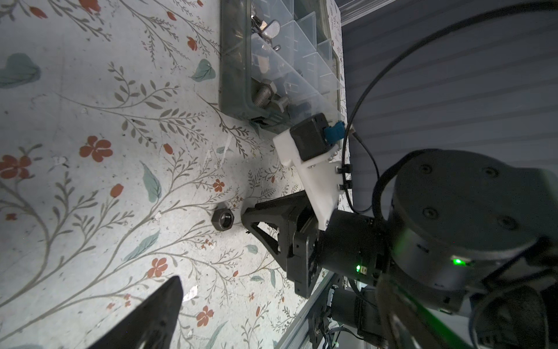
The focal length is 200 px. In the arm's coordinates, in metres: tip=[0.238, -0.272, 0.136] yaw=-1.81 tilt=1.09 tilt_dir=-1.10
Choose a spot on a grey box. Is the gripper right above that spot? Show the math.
Grey box: at (234, 76)
Spot straight below the gripper: (155, 254)
Error right in the image ~ 0.045 m
Error up in the image ~ 0.160 m
Image right, in the arm's axes = (cos(yaw), sin(yaw)) = (cos(-1.81), sin(-1.81)) = (-0.237, -0.972)
Image up, in the arm's axes = (-sin(yaw), cos(yaw)) = (0.972, -0.237)
Move = error right * image right + error up * image up = 0.045 * (-0.237, -0.972) + 0.160 * (0.972, -0.237) = (0.145, -0.082) m
Goal = tip + move = (0.238, -0.272) + (0.145, -0.082) = (0.383, -0.354) m
Distance to move = sqrt(0.145**2 + (-0.082)**2) = 0.167 m
Lined up (within 0.02 m)? 0.167 >= 0.02, so no
